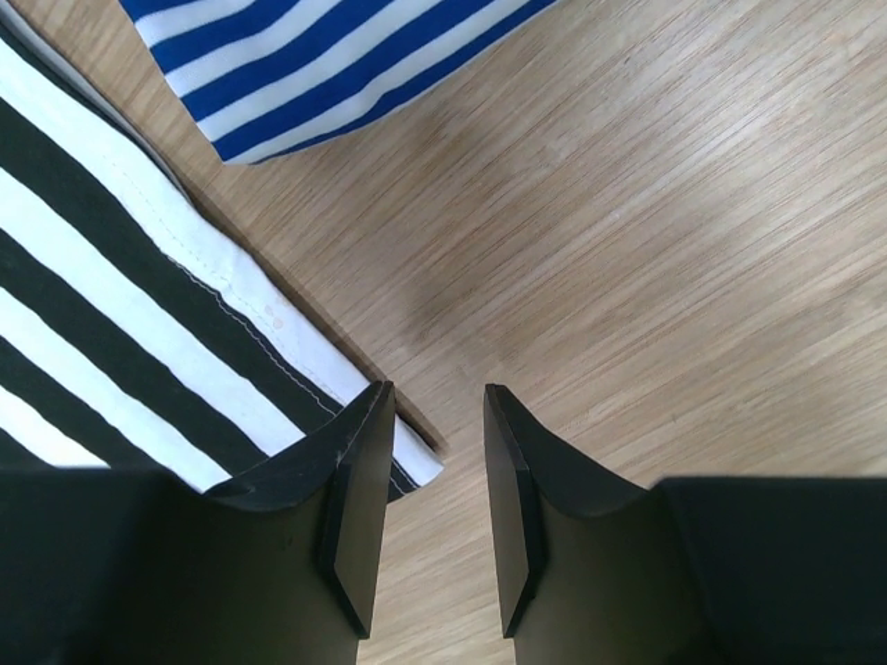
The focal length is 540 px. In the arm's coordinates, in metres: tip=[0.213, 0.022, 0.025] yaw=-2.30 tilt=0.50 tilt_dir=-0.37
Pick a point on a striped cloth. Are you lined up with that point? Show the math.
Striped cloth: pixel (275, 76)
Where the gripper would land: (445, 372)
Gap right in the image: about -0.030 m
Gap up in the image: about 0.080 m
Image right, in the arm's axes = (cos(yaw), sin(yaw)) = (cos(-2.30), sin(-2.30)) = (-0.666, -0.746)
Image up, in the arm's axes = (-sin(yaw), cos(yaw)) = (0.746, -0.666)
Move = gap right * image right + gap up * image up = -0.030 * (-0.666, -0.746) + 0.080 * (0.746, -0.666) = (0.080, -0.031) m
Goal = tip + move = (0.213, 0.022) + (0.080, -0.031) = (0.293, -0.009) m
Length of the move = sqrt(0.080^2 + (-0.031)^2) = 0.086 m
Lined up (within 0.02 m)? 0.086 >= 0.02, so no
